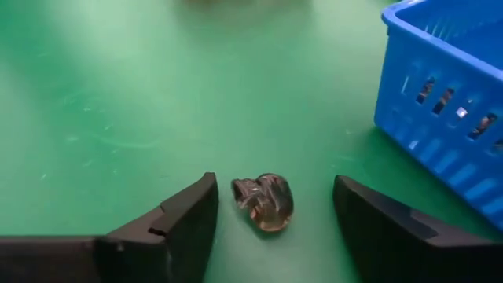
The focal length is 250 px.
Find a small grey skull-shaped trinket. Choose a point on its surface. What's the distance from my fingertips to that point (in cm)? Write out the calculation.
Where the fingertips would meet: pixel (278, 185), depth ≈ 10.9 cm
Small grey skull-shaped trinket: pixel (263, 202), depth ≈ 9.8 cm
Ahead = object depth − fingertip depth = 9.8 − 10.9 = -1.1 cm
Right of the fingertips ≈ -0.7 cm
Down from the fingertips ≈ 0.5 cm
Distance = √(ahead² + right² + down²) = √((-1.1)² + (-0.7)² + 0.5²) = 1.4 cm
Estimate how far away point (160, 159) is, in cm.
11.2
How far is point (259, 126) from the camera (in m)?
0.127
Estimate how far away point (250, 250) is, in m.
0.092
